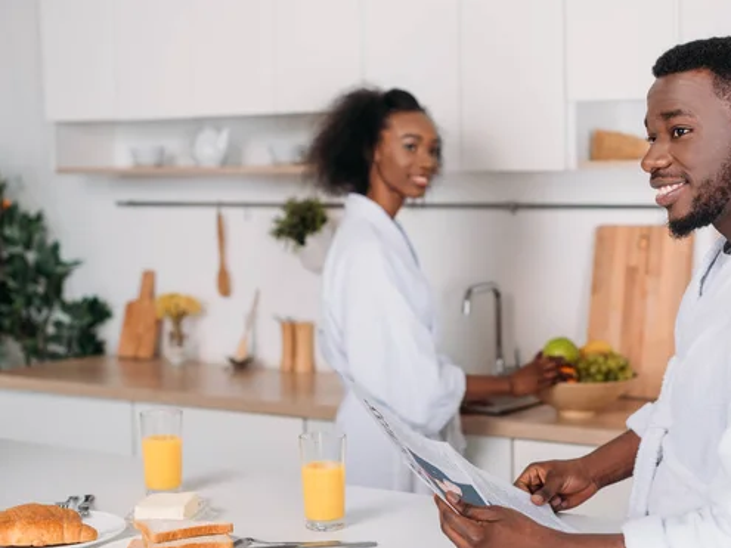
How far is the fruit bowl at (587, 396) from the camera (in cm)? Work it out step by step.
Endpoints: (543, 397), (624, 393)
Real size ≈ 21.0 cm
Apparent size = √((624 - 543)² + (397 - 393)²) = 81 px
Focal length ≈ 1360 px
Distance = focal length · real size / apparent size = 1360 · 21.0 / 81 = 352.6 cm
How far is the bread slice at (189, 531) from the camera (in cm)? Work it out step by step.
Endpoints: (136, 528), (233, 528)
Real size ≈ 13.9 cm
Apparent size = 233 - 136 = 97 px
Distance = focal length · real size / apparent size = 1360 · 13.9 / 97 = 194.9 cm
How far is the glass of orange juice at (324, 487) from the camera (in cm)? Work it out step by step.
Endpoints: (321, 431), (321, 531)
Real size ≈ 15.9 cm
Apparent size = 531 - 431 = 100 px
Distance = focal length · real size / apparent size = 1360 · 15.9 / 100 = 216.2 cm
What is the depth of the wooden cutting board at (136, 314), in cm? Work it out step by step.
Endpoints: (146, 270), (136, 359)
Real size ≈ 31.9 cm
Apparent size = √((146 - 136)² + (359 - 270)²) = 90 px
Distance = focal length · real size / apparent size = 1360 · 31.9 / 90 = 482.0 cm
